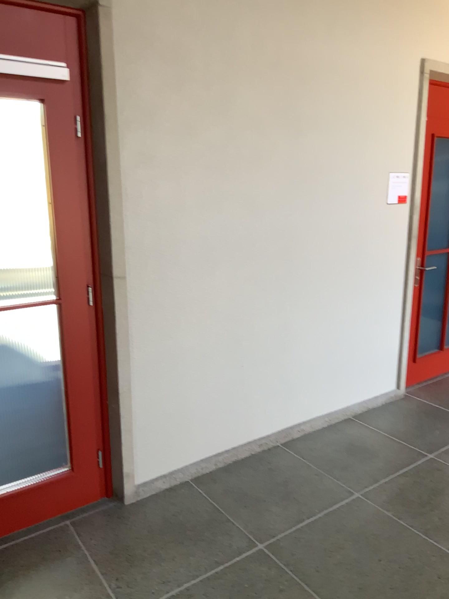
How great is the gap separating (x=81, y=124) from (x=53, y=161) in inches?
8.9

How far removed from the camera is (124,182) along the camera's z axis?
7.57 feet

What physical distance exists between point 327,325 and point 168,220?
1426 millimetres

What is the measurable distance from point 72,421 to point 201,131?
5.28ft

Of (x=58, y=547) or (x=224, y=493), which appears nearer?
(x=58, y=547)

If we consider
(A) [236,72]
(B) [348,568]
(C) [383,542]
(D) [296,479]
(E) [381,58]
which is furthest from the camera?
(E) [381,58]

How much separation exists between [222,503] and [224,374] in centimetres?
70

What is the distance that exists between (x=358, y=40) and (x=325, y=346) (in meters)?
1.96

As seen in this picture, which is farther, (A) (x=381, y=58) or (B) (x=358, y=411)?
(B) (x=358, y=411)

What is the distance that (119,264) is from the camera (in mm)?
2363

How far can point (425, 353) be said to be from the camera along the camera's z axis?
4.07 meters

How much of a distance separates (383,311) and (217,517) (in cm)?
198

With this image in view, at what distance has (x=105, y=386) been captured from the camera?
8.23 ft

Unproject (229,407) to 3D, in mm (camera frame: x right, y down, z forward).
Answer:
(34, 688, 2973)

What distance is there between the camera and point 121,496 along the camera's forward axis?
2598mm

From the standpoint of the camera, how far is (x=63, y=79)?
2139 millimetres

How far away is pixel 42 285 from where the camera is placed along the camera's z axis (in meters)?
2.28

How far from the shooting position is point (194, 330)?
2.73 meters

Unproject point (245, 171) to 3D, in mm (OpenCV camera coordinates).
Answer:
(122, -677, 2736)

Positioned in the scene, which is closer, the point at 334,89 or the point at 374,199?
the point at 334,89

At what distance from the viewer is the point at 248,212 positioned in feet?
9.17

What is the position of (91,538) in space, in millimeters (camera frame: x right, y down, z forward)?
(-621, 1149, 2314)

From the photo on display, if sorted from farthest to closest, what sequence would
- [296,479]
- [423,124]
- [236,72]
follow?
[423,124] → [296,479] → [236,72]
